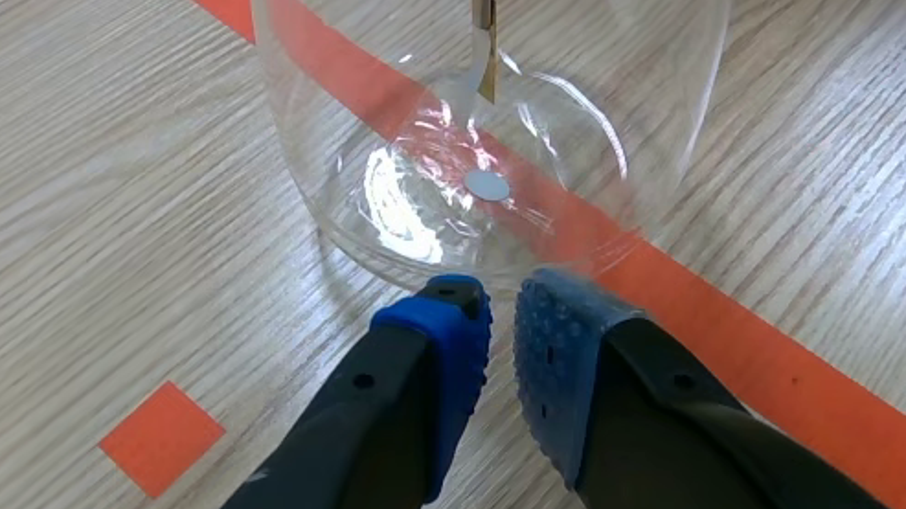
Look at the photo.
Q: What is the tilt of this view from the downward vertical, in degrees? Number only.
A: 33
